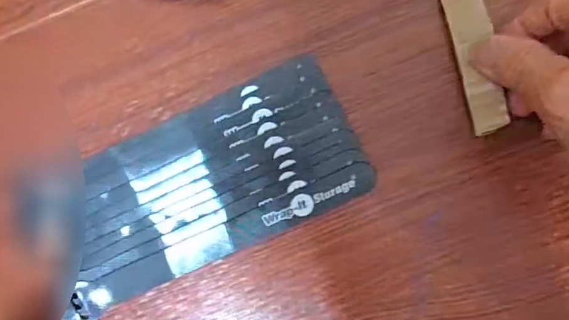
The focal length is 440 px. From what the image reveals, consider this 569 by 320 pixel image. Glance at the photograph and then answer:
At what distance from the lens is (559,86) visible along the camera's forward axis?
0.21m

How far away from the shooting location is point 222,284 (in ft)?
0.85

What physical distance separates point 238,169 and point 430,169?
0.364ft

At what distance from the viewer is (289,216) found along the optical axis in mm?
259

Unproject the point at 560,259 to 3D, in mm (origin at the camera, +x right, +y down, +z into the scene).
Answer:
(153, 57, 265)

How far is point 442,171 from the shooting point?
0.876 ft

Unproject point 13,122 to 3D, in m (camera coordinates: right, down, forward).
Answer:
(-0.173, -0.024, 0.266)

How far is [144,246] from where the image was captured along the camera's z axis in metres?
0.25

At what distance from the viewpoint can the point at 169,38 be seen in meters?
0.27

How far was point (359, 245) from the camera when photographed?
0.26m

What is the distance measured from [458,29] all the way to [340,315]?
176 mm

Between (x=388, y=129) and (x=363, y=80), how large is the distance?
0.108ft

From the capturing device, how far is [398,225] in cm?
26.3

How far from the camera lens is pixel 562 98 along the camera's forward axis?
21.0 centimetres

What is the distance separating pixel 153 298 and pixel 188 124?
107mm

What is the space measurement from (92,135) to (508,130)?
0.25m

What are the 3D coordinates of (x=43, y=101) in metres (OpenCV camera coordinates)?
(-0.153, -0.037, 0.268)

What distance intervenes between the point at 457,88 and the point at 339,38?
2.90 inches
